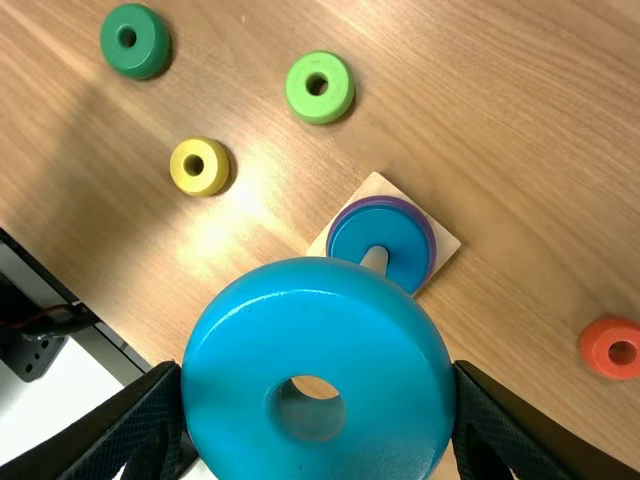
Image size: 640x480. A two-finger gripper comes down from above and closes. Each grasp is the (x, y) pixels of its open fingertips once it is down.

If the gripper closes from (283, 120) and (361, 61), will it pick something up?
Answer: Yes

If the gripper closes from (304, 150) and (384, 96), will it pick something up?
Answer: No

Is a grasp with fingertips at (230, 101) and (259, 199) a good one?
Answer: No

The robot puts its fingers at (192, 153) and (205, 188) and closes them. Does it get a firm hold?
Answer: No

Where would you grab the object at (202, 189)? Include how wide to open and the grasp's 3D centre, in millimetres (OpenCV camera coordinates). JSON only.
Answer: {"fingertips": [[199, 208], [210, 125]], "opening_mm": 70, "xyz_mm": [-92, -63, 328]}

